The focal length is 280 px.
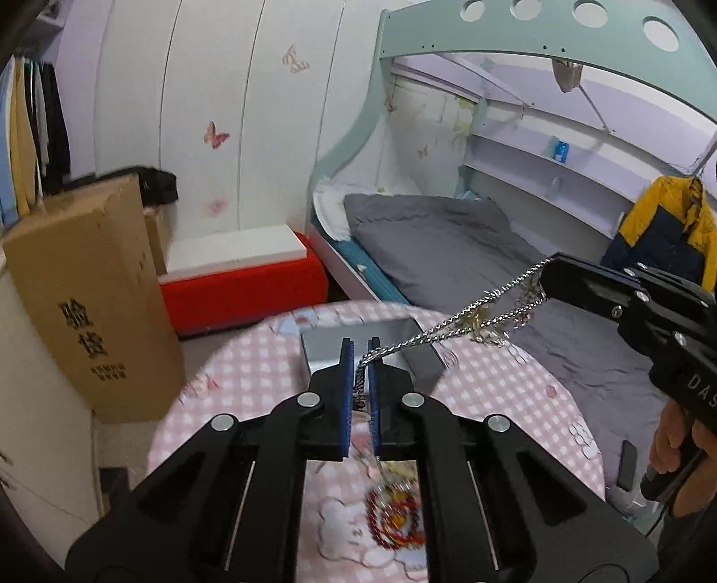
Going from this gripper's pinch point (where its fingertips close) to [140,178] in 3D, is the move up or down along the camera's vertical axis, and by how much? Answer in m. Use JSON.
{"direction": "up", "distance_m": 0.377}

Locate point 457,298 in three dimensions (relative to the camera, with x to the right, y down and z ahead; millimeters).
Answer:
(318, 72, 874)

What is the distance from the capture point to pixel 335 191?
4.534 ft

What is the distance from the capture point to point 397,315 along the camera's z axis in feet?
1.437

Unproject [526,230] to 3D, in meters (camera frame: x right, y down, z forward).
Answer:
(1.063, -0.293, 1.538)

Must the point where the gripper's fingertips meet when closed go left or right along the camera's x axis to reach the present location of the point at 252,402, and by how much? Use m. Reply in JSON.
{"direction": "left", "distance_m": 0.120}

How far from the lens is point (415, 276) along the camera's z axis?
0.958 m

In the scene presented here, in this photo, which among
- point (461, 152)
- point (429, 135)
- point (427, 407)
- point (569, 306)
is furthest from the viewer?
point (461, 152)

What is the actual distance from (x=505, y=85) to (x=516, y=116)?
367mm

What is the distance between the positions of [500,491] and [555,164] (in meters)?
1.761

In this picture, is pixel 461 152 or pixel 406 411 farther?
pixel 461 152

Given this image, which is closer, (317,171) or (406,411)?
(406,411)

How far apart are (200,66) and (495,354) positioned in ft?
4.632

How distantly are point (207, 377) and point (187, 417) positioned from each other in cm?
6.1

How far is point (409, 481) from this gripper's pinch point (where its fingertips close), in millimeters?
191

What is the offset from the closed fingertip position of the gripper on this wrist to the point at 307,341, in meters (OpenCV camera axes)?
(-0.058, 0.037, 0.164)

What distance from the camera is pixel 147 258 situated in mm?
707

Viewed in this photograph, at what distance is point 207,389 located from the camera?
10.54 inches

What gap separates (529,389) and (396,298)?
0.636 m

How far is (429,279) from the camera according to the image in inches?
37.28

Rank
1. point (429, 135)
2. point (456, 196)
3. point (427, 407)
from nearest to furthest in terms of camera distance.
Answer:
point (427, 407), point (429, 135), point (456, 196)

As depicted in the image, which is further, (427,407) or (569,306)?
(569,306)

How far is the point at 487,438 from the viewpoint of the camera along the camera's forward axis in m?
0.060

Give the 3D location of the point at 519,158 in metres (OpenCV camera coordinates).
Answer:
(1.002, -0.744, 1.439)

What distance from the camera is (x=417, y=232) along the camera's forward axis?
3.999ft

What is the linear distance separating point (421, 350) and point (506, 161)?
173.1 cm

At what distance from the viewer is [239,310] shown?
1.123 metres
